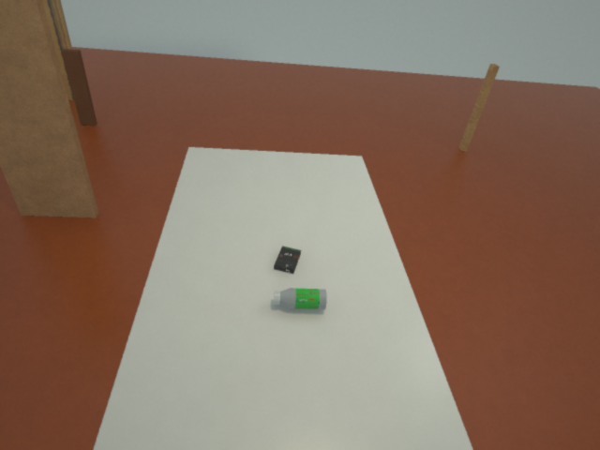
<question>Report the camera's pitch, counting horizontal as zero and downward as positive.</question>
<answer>38°</answer>
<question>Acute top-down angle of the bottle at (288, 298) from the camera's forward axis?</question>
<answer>84°</answer>
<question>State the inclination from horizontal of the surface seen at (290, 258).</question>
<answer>0°</answer>
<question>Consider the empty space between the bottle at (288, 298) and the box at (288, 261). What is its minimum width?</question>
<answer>73 mm</answer>
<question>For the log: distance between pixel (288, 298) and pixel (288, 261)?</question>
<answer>138 mm</answer>
